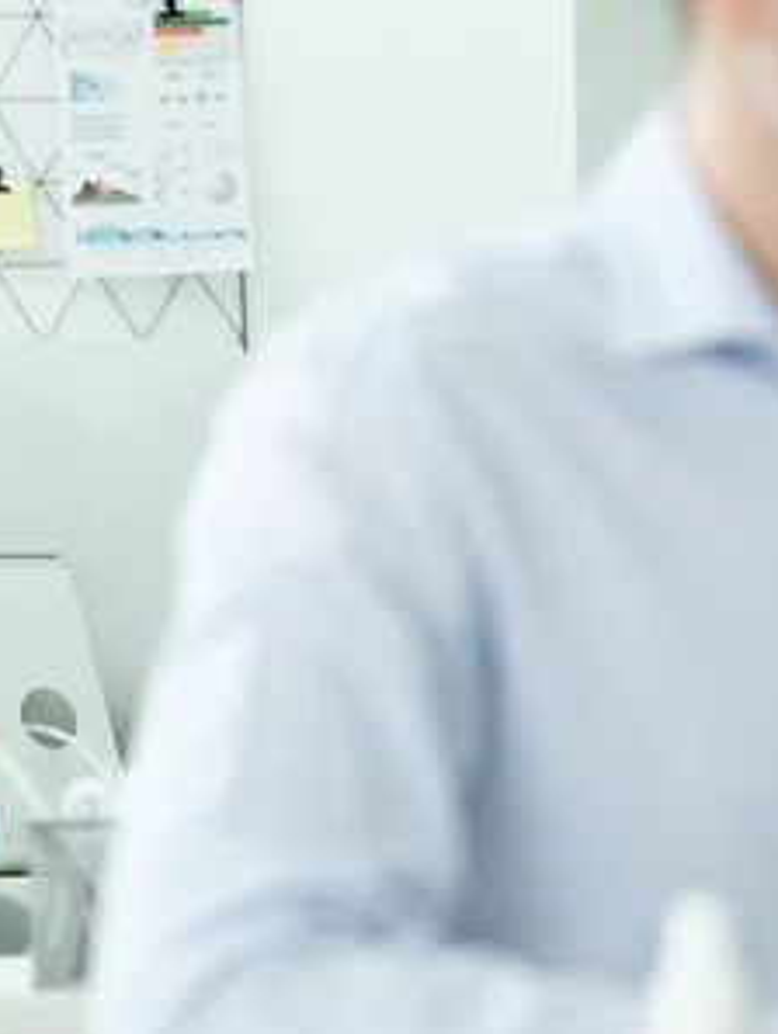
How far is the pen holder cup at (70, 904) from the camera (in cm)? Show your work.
Endpoints: (69, 819), (69, 987)
True size ≈ 10.8 cm
Size in pixels = 987 − 819 = 168 px
Focal length ≈ 5130 px
Distance = focal length × true size ÷ size in pixels = 5130 × 10.8 ÷ 168 = 329.8 cm
